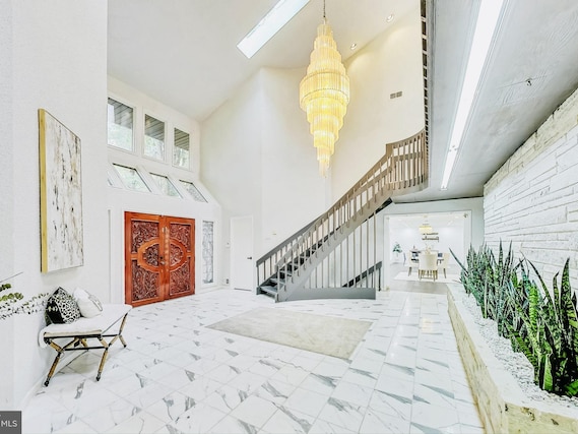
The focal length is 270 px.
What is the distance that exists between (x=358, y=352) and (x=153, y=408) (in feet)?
7.02

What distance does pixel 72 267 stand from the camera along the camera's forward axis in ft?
9.25

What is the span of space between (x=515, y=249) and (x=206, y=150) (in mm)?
7276

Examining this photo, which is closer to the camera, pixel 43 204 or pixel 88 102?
pixel 43 204

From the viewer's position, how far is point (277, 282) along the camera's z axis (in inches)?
230

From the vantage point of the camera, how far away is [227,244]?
743 centimetres

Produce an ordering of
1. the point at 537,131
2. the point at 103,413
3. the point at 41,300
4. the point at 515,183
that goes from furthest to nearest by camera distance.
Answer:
the point at 515,183 > the point at 537,131 > the point at 41,300 > the point at 103,413

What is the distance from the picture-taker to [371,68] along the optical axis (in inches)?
301

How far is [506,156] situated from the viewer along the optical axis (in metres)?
3.83

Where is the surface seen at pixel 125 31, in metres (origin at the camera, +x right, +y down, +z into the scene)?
(-3.24, -3.67, 5.15)

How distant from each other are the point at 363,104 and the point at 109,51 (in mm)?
6286

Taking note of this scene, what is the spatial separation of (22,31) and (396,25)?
801 centimetres

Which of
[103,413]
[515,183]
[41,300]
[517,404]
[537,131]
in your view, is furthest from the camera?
[515,183]

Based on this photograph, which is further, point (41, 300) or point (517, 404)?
point (41, 300)

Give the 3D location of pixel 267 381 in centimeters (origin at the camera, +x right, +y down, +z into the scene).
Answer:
(-20, 151, 246)

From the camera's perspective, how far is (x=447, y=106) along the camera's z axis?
234 centimetres

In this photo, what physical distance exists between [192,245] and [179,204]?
1.09 meters

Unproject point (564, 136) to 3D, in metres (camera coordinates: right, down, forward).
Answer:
(2.34, -0.68, 2.41)

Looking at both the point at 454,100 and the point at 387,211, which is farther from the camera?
the point at 387,211

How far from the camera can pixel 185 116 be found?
7.60 m

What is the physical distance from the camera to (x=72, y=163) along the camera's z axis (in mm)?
2805

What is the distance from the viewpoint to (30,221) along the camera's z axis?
2.16m

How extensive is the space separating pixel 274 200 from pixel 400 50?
16.8 feet
